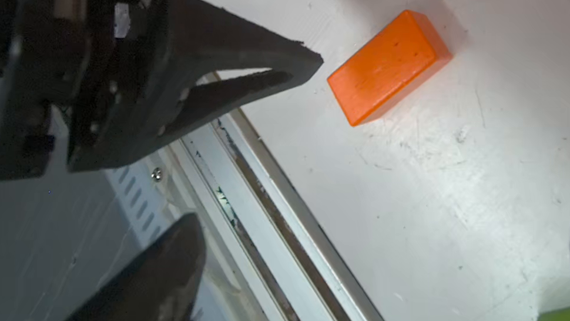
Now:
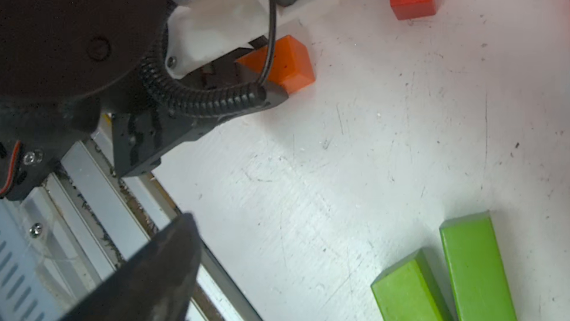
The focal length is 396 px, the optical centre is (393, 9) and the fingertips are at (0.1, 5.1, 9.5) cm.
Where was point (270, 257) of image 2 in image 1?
[393, 258]
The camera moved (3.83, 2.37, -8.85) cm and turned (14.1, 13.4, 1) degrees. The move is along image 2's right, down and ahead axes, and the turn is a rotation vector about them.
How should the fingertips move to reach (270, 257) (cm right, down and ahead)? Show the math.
Match in image 1: (393, 258)
Lens distortion: small
With the camera's turn undone = (393, 258) rotated by (-14.1, -13.4, -1) degrees = (294, 435)
Parallax in y = 435 - 257 = 178 px
Pixels from centre = 435 - 9 = 426 px
Depth = (focal length · move down - pixels from centre · move ahead) / parallax = (396 · 2.37 - 426 · (-8.85)) / 178 = (938.52 - (-3770.1)) / 178 = 4708.62 / 178 = 26.5 cm
Right of the camera ≈ -8.2 cm
Down from the camera ≈ 15.5 cm
From the fingertips = (right, down, depth) - fingertips = (-8.2, 15.5, 26.5) - (0.1, 5.1, 9.5) = (-8.3, 10.4, 17.0) cm
Between the fingers? no
